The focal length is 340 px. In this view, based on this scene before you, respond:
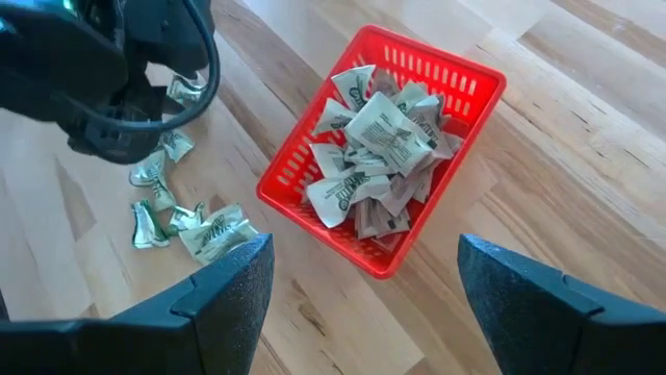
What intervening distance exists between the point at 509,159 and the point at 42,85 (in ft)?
0.96

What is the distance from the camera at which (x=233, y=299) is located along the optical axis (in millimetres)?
74

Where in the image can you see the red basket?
[302,193]

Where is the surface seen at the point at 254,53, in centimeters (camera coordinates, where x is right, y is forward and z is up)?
(-8.9, 35.3, 14.1)

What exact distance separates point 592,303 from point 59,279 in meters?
0.45

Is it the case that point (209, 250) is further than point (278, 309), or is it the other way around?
point (209, 250)

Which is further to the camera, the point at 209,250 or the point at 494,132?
the point at 209,250

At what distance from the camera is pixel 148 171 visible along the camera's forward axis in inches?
13.22

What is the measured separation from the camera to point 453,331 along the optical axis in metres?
0.24

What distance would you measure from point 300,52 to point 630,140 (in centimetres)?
28.4

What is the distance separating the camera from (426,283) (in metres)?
0.25

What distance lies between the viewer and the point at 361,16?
32.8 cm

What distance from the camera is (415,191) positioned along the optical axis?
0.26m

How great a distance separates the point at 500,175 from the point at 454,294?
0.315ft

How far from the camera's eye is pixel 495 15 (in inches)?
11.44

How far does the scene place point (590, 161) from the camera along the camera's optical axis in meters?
0.24

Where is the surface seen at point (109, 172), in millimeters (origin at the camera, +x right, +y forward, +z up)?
(-249, 364, 17)

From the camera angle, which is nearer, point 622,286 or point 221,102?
point 622,286
